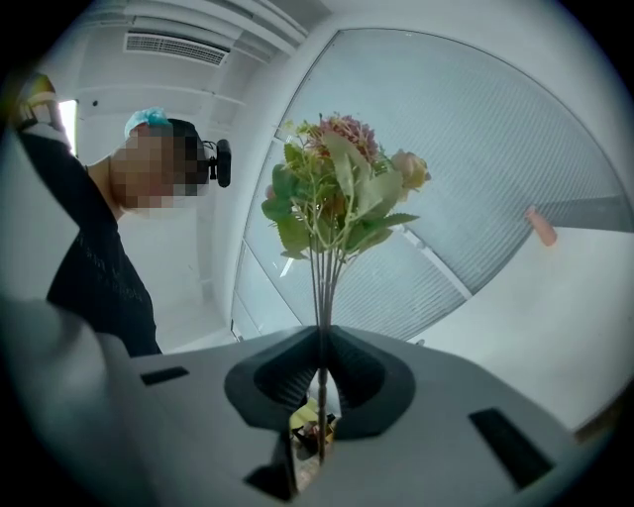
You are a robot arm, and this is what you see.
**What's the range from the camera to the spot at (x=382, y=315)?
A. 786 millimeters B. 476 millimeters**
A.

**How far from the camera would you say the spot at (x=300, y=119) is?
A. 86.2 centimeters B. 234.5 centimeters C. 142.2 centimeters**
A.

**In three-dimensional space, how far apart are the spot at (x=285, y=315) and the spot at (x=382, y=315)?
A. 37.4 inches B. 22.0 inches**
A.

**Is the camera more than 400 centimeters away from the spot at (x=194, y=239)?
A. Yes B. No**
B.

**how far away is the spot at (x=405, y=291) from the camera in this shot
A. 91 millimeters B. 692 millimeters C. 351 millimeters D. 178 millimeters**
B.

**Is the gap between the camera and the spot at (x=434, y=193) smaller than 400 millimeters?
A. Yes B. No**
B.

